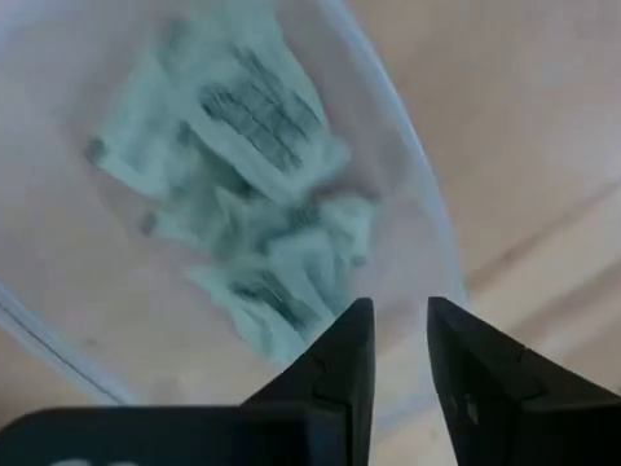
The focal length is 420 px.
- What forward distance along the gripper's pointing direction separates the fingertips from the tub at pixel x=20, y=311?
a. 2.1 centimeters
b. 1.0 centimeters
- a. 2.1 centimeters
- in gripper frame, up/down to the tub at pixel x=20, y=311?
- Down 1.3 centimeters.
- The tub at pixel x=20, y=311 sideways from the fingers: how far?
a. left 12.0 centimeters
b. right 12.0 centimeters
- a. left 12.0 centimeters
